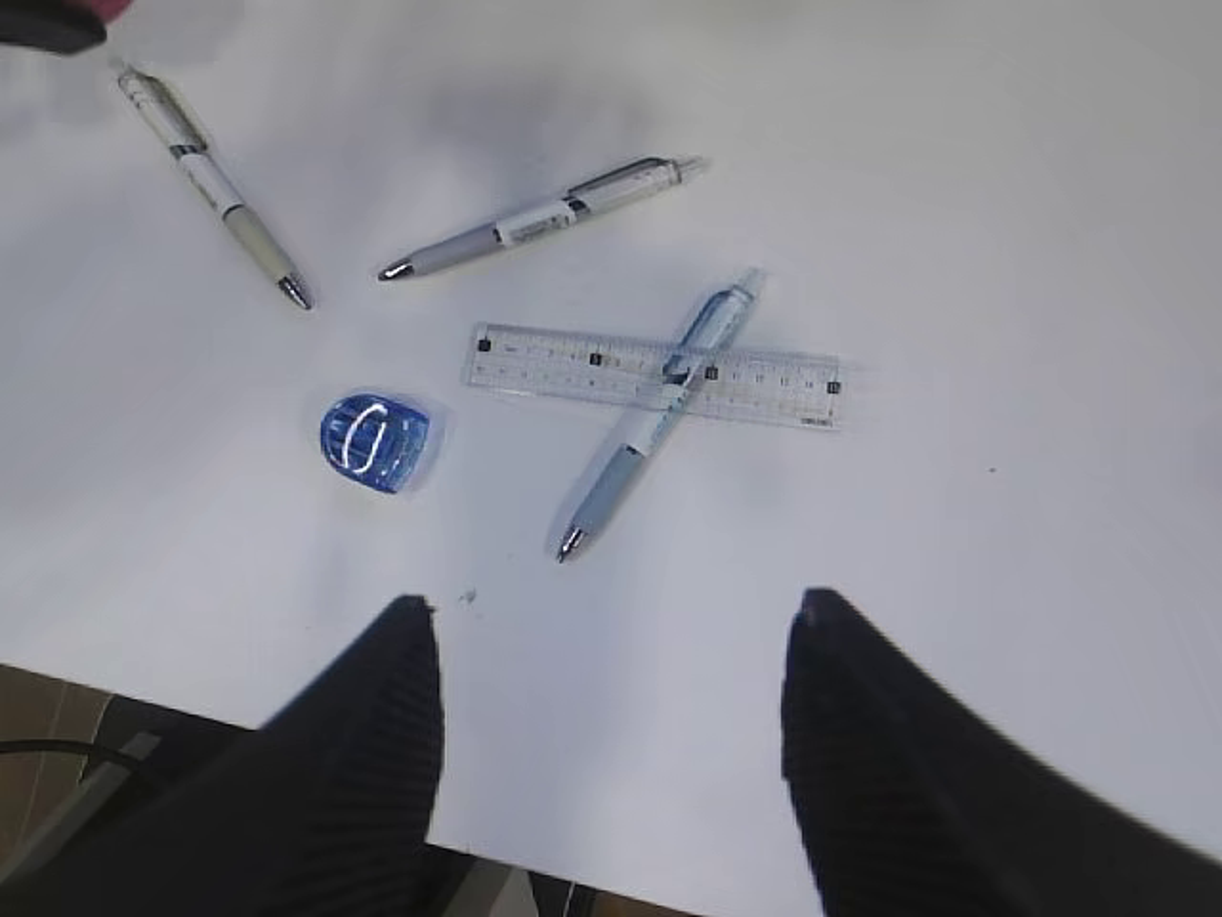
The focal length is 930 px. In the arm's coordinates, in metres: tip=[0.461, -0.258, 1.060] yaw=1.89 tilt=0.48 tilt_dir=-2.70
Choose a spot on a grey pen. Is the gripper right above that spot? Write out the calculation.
Grey pen: pixel (642, 180)
Going straight down, the gripper lands at: (632, 518)
Error right in the picture ≈ 0.005 m
Error up in the picture ≈ 0.146 m
Picture right, in the arm's axes = (cos(yaw), sin(yaw)) = (cos(1.89), sin(1.89)) = (-0.314, 0.949)
Picture up, in the arm's axes = (-sin(yaw), cos(yaw)) = (-0.949, -0.314)
Move = error right × picture right + error up × picture up = 0.005 × (-0.314, 0.949) + 0.146 × (-0.949, -0.314) = (-0.140, -0.041) m
Target = tip + move = (0.461, -0.258) + (-0.140, -0.041) = (0.321, -0.299) m
Length of the move = √((-0.140)² + (-0.041)²) = 0.146 m
Lined up (within 0.02 m)? 0.146 ≥ 0.02, so no
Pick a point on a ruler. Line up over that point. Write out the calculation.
Ruler: pixel (757, 386)
Going straight down, the gripper lands at: (632, 518)
Error right in the picture ≈ 0.052 m
Error up in the picture ≈ 0.055 m
Picture right, in the arm's axes = (cos(yaw), sin(yaw)) = (cos(1.89), sin(1.89)) = (-0.314, 0.949)
Picture up, in the arm's axes = (-sin(yaw), cos(yaw)) = (-0.949, -0.314)
Move = error right × picture right + error up × picture up = 0.052 × (-0.314, 0.949) + 0.055 × (-0.949, -0.314) = (-0.069, 0.032) m
Target = tip + move = (0.461, -0.258) + (-0.069, 0.032) = (0.392, -0.226) m
Length of the move = √((-0.069)² + 0.032²) = 0.076 m
Lined up to begin with (within 0.02 m)? 0.076 ≥ 0.02, so no
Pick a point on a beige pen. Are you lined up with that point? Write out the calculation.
Beige pen: pixel (146, 90)
Going straight down, the gripper lands at: (632, 518)
Error right in the picture ≈ -0.216 m
Error up in the picture ≈ 0.190 m
Picture right, in the arm's axes = (cos(yaw), sin(yaw)) = (cos(1.89), sin(1.89)) = (-0.314, 0.949)
Picture up, in the arm's axes = (-sin(yaw), cos(yaw)) = (-0.949, -0.314)
Move = error right × picture right + error up × picture up = -0.216 × (-0.314, 0.949) + 0.190 × (-0.949, -0.314) = (-0.112, -0.265) m
Target = tip + move = (0.461, -0.258) + (-0.112, -0.265) = (0.349, -0.523) m
Length of the move = √((-0.112)² + (-0.265)²) = 0.288 m
Lined up (within 0.02 m)? 0.288 ≥ 0.02, so no
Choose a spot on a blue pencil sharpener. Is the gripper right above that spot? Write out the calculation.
Blue pencil sharpener: pixel (375, 438)
Going straight down, the gripper lands at: (632, 518)
Error right in the picture ≈ -0.105 m
Error up in the picture ≈ 0.034 m
Picture right, in the arm's axes = (cos(yaw), sin(yaw)) = (cos(1.89), sin(1.89)) = (-0.314, 0.949)
Picture up, in the arm's axes = (-sin(yaw), cos(yaw)) = (-0.949, -0.314)
Move = error right × picture right + error up × picture up = -0.105 × (-0.314, 0.949) + 0.034 × (-0.949, -0.314) = (0.001, -0.110) m
Target = tip + move = (0.461, -0.258) + (0.001, -0.110) = (0.462, -0.368) m
Length of the move = √(0.001² + (-0.110)²) = 0.110 m
Lined up (within 0.02 m)? 0.110 ≥ 0.02, so no
